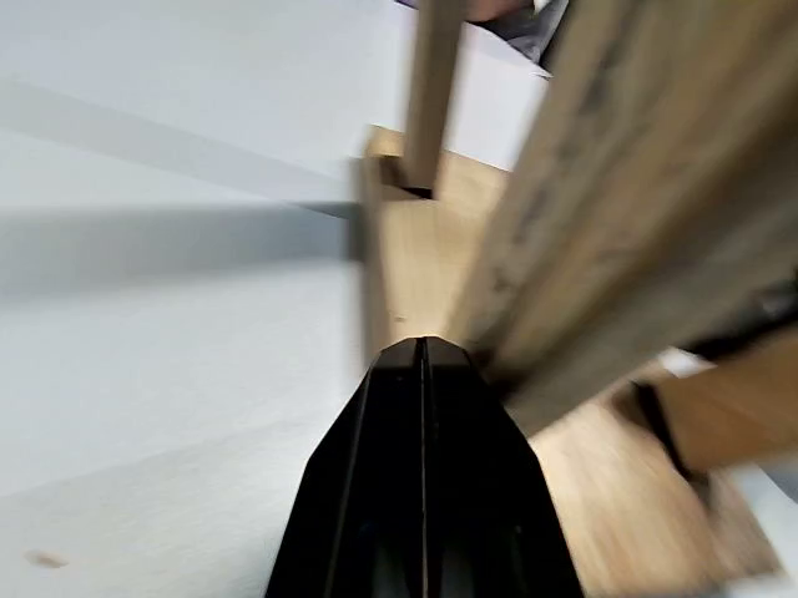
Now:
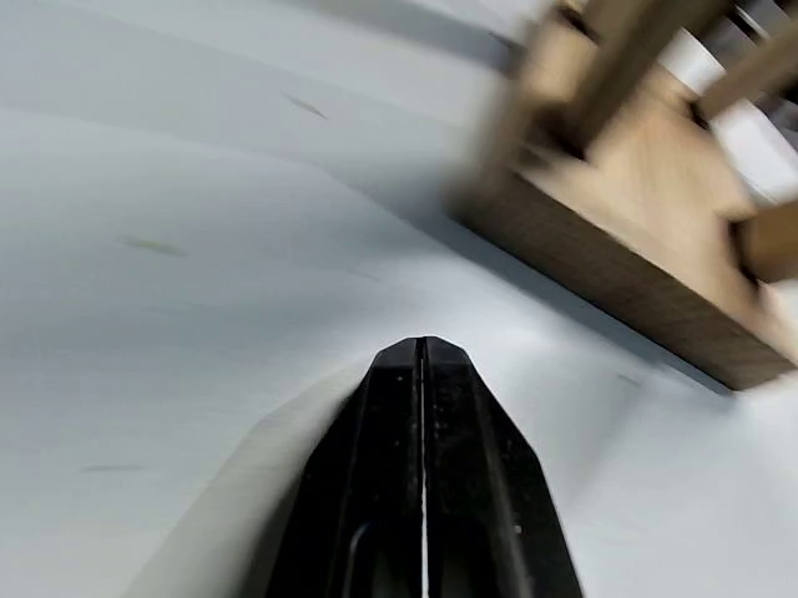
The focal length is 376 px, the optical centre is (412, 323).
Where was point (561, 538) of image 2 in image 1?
on the gripper
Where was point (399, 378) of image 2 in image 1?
on the gripper
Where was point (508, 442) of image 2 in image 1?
on the gripper
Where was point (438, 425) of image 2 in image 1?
on the gripper
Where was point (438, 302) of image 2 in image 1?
out of view
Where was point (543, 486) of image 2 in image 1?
on the gripper
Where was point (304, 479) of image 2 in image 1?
on the gripper
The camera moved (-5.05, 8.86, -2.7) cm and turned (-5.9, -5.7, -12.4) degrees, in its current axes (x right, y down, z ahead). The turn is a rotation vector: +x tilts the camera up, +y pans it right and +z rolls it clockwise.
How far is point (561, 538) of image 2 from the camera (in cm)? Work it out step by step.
In image 1: it moves with the camera, so can't triangulate
Depth by eye: about 5.3 cm
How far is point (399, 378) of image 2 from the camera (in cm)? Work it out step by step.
In image 1: it moves with the camera, so can't triangulate
Depth by eye: about 7.6 cm
